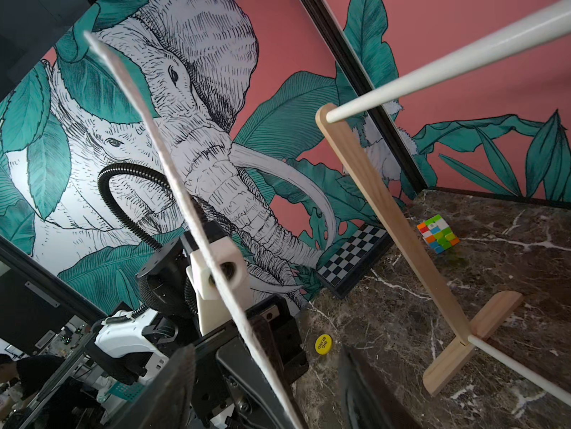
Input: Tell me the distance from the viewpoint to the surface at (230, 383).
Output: About 17.2 cm.
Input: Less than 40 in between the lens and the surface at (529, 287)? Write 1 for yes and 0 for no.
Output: 1
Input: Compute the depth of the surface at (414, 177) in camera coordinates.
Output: Depth: 84.7 cm.
